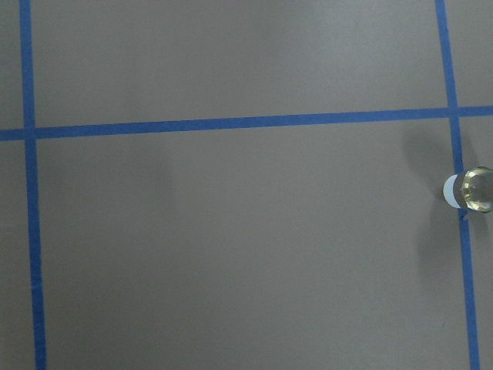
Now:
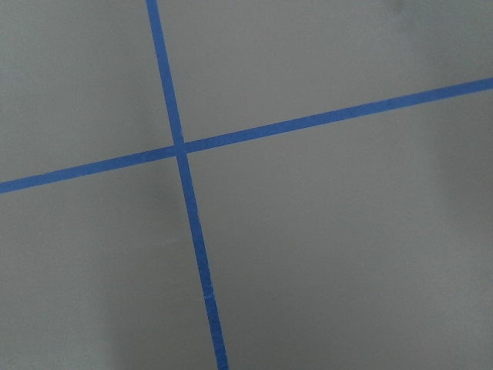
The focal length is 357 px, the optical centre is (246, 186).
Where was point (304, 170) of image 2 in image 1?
[153, 173]
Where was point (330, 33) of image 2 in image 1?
[198, 44]
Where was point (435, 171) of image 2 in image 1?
[277, 192]
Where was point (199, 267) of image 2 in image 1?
[30, 256]
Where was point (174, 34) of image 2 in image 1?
[42, 17]
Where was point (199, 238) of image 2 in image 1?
[35, 226]
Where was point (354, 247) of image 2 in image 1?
[190, 254]
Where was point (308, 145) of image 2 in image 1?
[161, 149]
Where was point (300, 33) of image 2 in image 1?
[170, 39]
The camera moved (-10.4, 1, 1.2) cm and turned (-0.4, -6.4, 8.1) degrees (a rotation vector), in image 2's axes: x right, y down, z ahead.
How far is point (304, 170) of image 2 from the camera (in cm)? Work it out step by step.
In image 1: (153, 173)
Lens distortion: small
With the camera's turn undone = (153, 173) rotated by (0.4, 6.4, -8.1) degrees = (193, 181)
Disparity in x = 193 − 304 = -111 px
Pixels from centre = 193 − 246 = -53 px
Depth = (focal length × move right − pixels from centre × move ahead) ÷ disparity = (357 × (-10.4) − (-53) × 1.2) ÷ (-111) = (-3712.8 − (-63.6)) ÷ (-111) = -3649.2 ÷ (-111) = 32.9 cm
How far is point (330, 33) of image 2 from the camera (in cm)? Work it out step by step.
In image 1: (198, 44)
Lens distortion: small
With the camera's turn undone = (198, 44) rotated by (0.4, 6.4, -8.1) degrees = (218, 48)
Disparity in x = 218 − 330 = -112 px
Pixels from centre = 218 − 246 = -28 px
Depth = (focal length × move right − pixels from centre × move ahead) ÷ disparity = (357 × (-10.4) − (-28) × 1.2) ÷ (-112) = (-3712.8 − (-33.6)) ÷ (-112) = -3679.2 ÷ (-112) = 32.9 cm
